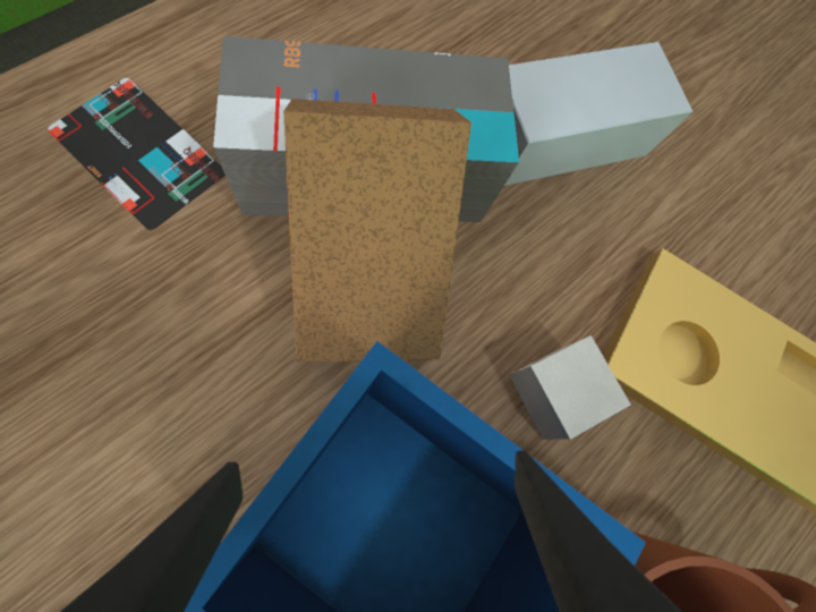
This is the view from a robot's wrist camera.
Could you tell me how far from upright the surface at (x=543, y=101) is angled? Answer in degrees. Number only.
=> 90
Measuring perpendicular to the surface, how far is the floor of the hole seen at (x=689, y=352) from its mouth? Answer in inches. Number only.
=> 0.4
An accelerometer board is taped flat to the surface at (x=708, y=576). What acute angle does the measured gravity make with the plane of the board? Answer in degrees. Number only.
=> 0
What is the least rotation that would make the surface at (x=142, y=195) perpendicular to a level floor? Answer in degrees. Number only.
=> 90
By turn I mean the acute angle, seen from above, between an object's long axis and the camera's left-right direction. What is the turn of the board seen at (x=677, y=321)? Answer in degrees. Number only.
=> 32
